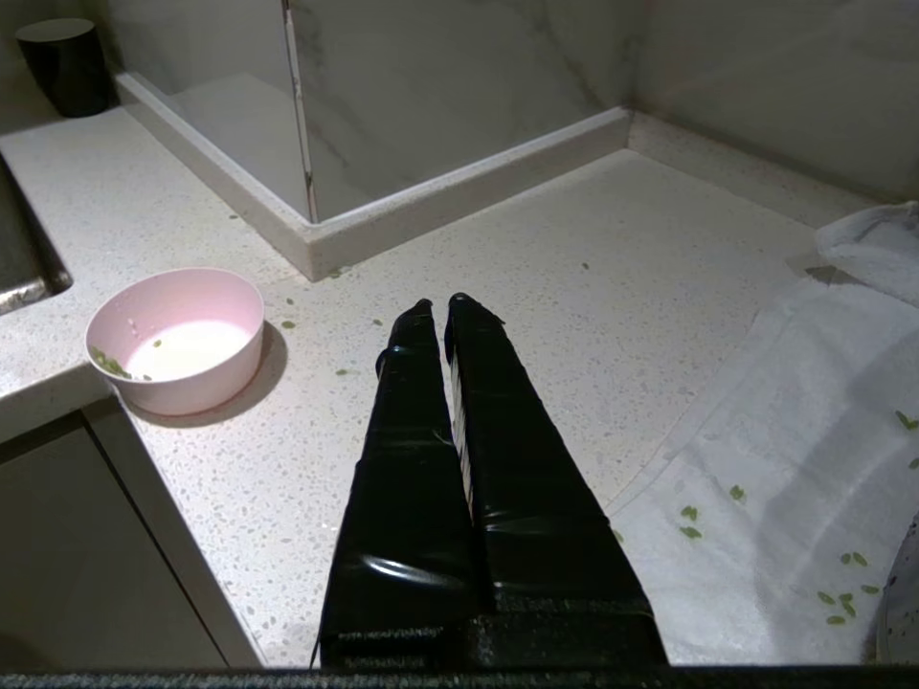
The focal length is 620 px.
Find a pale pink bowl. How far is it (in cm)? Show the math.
Location: (189, 312)
Edge pixels: (86, 341), (260, 341)
Size in the image = 260 - 86 = 174 px
Actual size: about 12.3 cm
Depth = focal length * actual size / size in the image = 620 * 12.3 / 174 = 43.8 cm
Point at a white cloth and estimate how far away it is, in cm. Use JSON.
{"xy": [793, 436], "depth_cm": 39.0}
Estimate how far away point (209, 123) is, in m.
0.611
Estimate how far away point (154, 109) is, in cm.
70.3
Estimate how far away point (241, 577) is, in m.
0.337
